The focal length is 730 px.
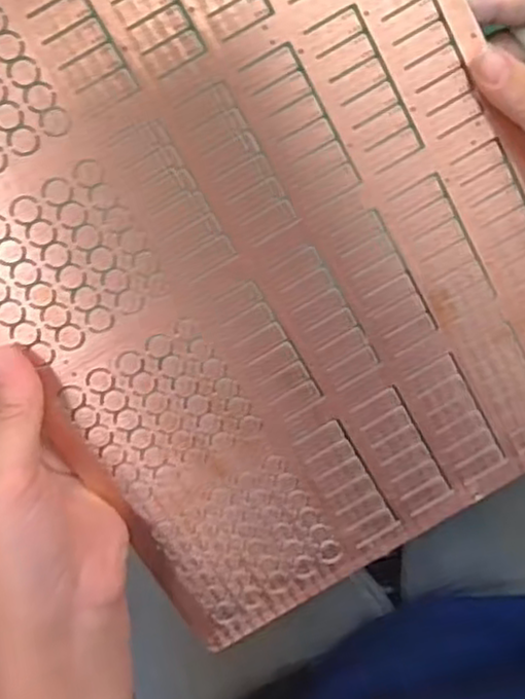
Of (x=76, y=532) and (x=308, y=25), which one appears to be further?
(x=76, y=532)

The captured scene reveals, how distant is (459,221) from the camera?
0.32 m

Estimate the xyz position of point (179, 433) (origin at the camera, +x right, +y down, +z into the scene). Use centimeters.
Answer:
(-3.8, 3.4, 33.9)

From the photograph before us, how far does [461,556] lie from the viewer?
581 mm

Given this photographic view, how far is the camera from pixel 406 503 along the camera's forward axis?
1.233 feet

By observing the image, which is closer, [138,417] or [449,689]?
[138,417]

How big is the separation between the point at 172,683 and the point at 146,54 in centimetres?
44.2

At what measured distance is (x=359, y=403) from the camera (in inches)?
13.72

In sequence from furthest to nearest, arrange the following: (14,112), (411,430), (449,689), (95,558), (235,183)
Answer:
(449,689) > (411,430) > (95,558) > (235,183) > (14,112)

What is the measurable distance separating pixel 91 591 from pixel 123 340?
100mm

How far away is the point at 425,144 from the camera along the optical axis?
299 millimetres

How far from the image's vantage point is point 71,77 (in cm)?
26.1

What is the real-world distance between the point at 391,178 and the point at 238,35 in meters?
0.09

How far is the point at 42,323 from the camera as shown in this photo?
30.4 centimetres

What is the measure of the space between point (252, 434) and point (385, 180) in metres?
0.13

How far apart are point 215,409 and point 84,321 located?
72 mm

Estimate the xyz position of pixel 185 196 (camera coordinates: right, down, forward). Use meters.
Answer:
(-0.032, -0.064, 0.292)

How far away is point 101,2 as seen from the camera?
0.822 ft

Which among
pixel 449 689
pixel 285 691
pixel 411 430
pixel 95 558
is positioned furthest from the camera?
pixel 285 691

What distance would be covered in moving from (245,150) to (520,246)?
132mm

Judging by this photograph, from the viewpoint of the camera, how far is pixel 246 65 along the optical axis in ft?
0.89

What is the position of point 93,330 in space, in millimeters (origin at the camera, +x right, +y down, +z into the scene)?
(-72, -10, 310)

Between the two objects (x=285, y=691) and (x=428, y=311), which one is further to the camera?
(x=285, y=691)
